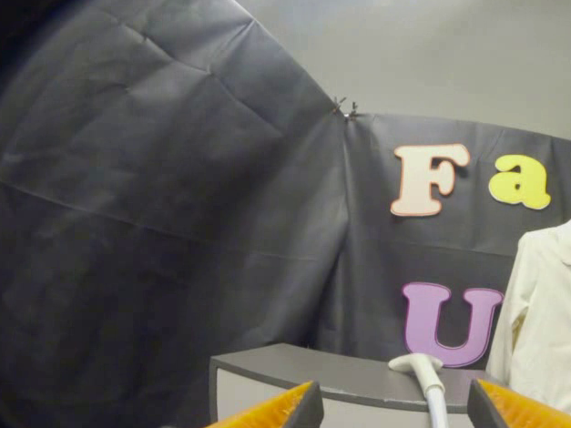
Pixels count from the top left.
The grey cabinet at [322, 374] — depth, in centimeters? 43.3 centimeters.
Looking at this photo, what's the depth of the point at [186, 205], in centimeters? Depth: 61.3 centimeters.
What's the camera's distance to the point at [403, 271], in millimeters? Its depth is about 872 millimeters.
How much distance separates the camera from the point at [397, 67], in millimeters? That's 2037 millimeters.
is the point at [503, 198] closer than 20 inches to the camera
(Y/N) N
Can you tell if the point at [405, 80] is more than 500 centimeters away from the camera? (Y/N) N
